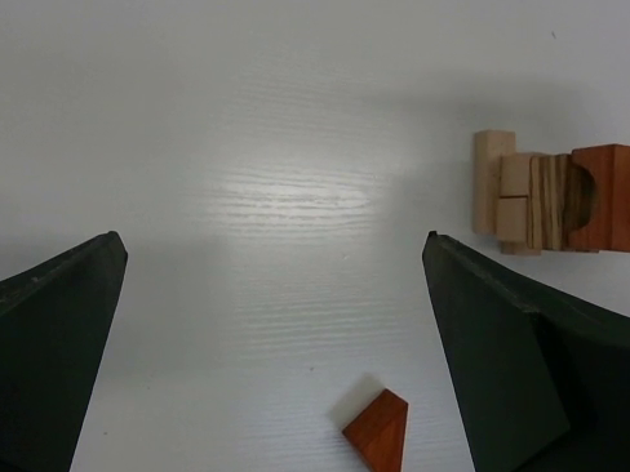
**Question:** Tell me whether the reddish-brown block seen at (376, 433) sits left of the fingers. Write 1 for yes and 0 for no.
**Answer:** 0

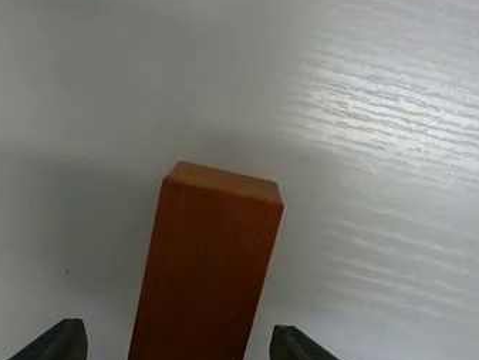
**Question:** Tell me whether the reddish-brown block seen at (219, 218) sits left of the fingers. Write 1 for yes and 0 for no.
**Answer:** 0

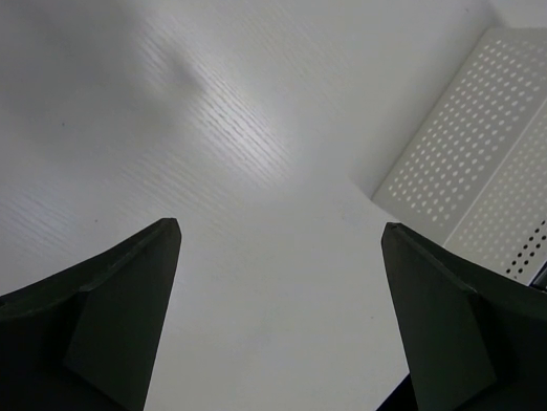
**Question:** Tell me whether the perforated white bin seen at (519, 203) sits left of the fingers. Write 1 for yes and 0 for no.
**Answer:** 0

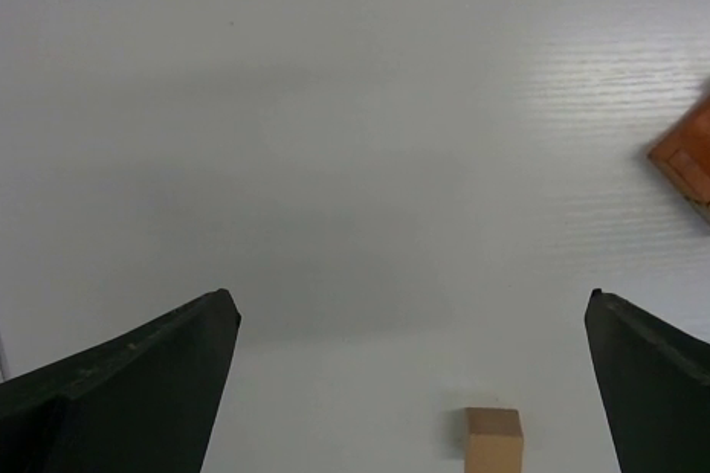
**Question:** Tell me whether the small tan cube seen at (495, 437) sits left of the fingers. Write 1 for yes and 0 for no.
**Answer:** 0

